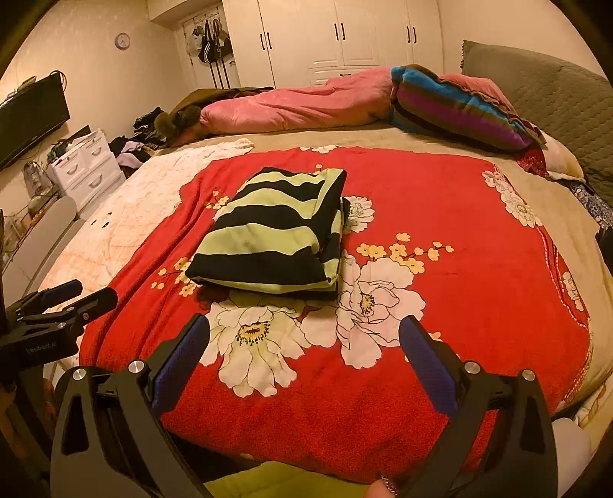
Is point 170,252 set back farther from the camera than point 161,225? Yes or no?

No.

Determine whether point 431,139 is positioned at a distance of less than 95 cm from the camera. Yes or no?

Yes.

Is point 312,70 further back in the scene than point 487,205? Yes or no?

Yes.

how far is it point 161,225 to point 495,188
Roughly is fine. Tell me briefly.

Just about 80 cm.

Which is closer to where the photo was taken from, point 495,188 or point 187,435? Tell me briefly.

Closer: point 187,435

Can you measure point 487,205 to point 431,139? Roughly is fine. Tell me briefly.

About 43 cm.

